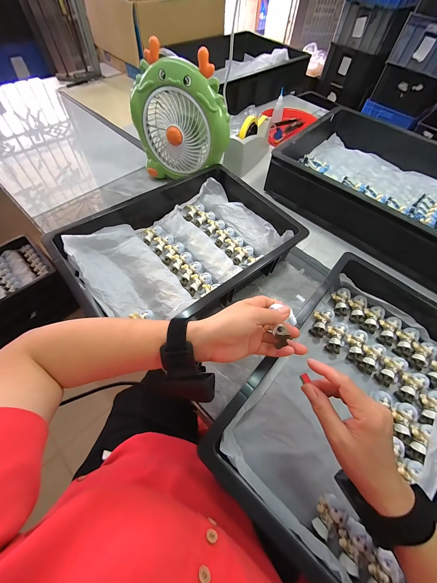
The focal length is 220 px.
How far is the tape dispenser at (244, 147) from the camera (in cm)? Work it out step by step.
Edge pixels: (270, 118), (228, 169)
Real span: about 20.8 cm
Span in the image = sqrt((270 - 228)^2 + (169 - 118)^2) = 66 px
Depth = focal length * real span / span in the image = 220 * 20.8 / 66 = 69.3 cm
